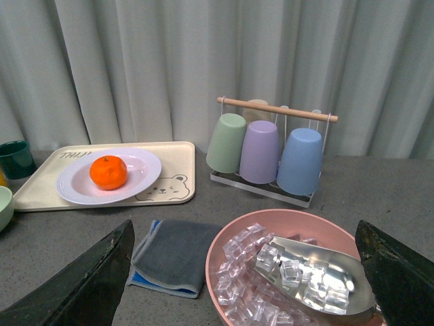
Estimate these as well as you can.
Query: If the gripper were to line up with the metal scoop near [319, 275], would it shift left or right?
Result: right
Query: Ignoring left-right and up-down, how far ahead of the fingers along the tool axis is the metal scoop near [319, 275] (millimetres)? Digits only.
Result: 132
